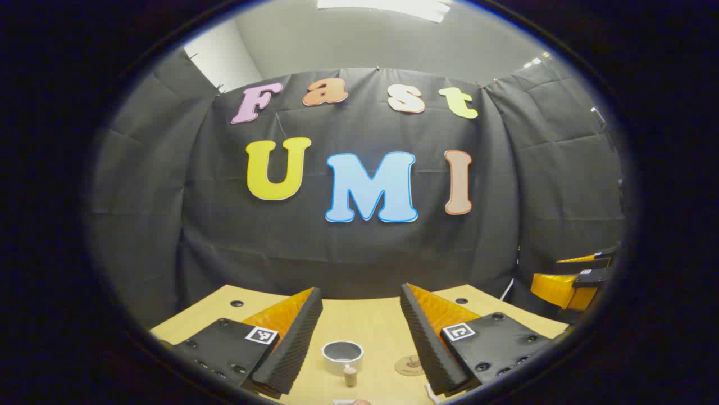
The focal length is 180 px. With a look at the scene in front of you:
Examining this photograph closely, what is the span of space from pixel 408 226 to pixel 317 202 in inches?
12.07

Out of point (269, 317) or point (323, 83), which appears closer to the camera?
point (269, 317)

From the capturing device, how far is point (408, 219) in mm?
553

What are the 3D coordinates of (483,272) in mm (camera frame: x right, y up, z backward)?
(508, -303, -563)

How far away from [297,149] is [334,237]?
35.8 centimetres

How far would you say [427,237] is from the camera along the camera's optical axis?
563mm

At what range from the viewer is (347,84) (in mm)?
568

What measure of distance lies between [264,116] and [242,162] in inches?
9.12

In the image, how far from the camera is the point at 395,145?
0.563 meters

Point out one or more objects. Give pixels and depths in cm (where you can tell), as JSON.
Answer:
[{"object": "round brown coaster", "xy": [409, 365]}, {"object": "desktop", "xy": [359, 320], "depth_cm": 39.1}, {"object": "grey cup", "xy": [342, 356]}]

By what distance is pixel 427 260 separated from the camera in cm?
56.3

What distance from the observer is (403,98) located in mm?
568

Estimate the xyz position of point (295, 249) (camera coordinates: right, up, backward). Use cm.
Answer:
(-21.2, -15.9, -55.7)

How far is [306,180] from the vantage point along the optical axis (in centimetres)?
56.0

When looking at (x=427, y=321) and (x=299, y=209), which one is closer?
(x=427, y=321)

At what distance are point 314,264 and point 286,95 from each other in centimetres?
75.8

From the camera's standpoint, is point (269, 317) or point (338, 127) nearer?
point (269, 317)

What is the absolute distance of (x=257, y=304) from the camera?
44.6cm
